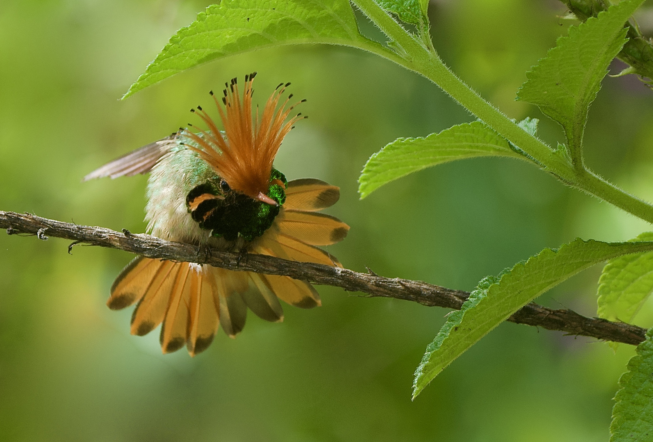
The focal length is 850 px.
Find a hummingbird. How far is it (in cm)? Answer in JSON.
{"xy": [223, 219], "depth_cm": 15.0}
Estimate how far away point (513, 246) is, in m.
0.207
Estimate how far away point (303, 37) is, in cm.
10.6
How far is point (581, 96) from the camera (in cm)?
10.3
